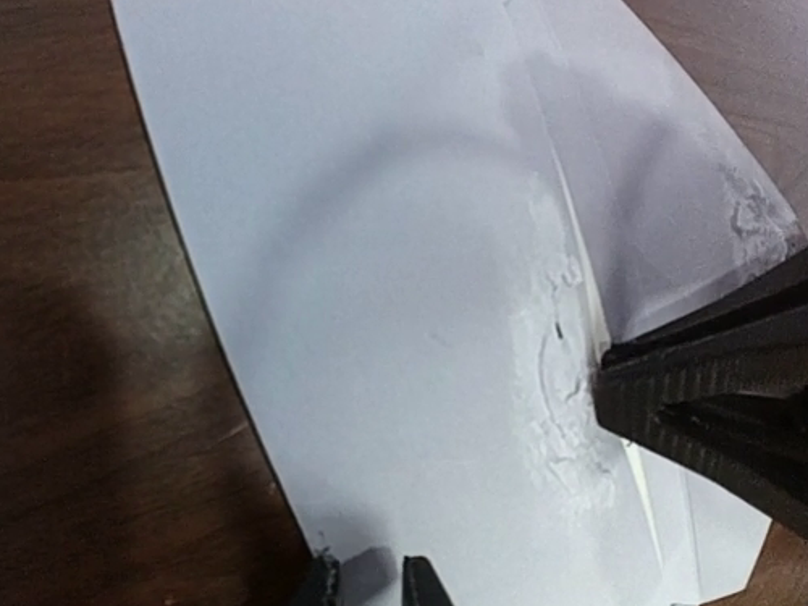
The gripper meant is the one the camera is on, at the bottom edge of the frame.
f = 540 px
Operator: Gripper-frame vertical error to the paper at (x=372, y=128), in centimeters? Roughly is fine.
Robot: Move the gripper 7 centimetres up.
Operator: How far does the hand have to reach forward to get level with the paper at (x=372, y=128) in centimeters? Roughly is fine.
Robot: About 5 centimetres along the axis.
